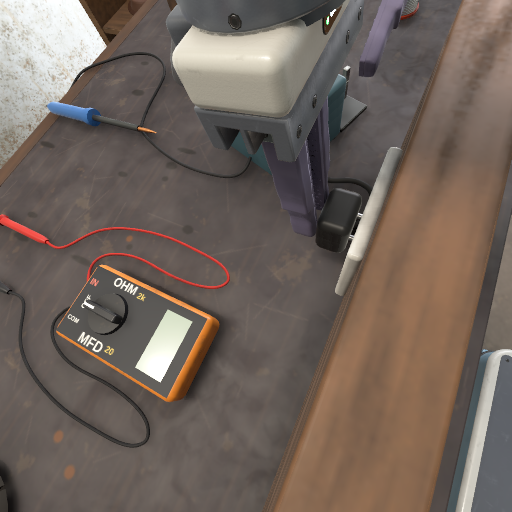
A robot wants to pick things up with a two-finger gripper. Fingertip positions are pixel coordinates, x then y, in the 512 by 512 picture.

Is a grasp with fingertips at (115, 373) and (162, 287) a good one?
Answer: Yes

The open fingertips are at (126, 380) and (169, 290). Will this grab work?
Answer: Yes

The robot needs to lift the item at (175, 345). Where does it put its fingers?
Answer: [[113, 372], [162, 286]]

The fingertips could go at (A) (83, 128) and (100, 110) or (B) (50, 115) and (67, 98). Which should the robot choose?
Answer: A

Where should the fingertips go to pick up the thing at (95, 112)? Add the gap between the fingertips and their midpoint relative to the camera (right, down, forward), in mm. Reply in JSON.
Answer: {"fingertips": [[84, 137], [101, 105]], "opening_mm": 64, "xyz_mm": [-243, -201, 429]}

